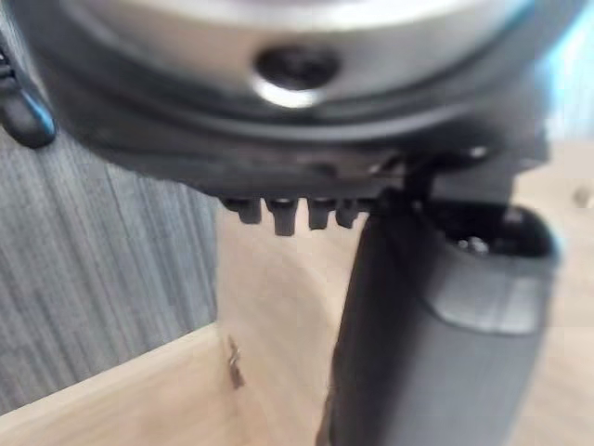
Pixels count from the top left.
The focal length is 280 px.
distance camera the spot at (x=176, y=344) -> Approximately 66 cm.
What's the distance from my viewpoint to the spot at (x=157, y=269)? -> Approximately 61 cm.
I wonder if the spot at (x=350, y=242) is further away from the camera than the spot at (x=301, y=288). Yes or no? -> No.
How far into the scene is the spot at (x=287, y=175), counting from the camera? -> Approximately 7 cm.
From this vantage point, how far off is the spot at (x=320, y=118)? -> Approximately 5 cm.
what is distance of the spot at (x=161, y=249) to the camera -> Approximately 60 cm.
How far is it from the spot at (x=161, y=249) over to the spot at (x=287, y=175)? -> Approximately 62 cm.
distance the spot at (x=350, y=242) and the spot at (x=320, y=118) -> Approximately 20 cm.
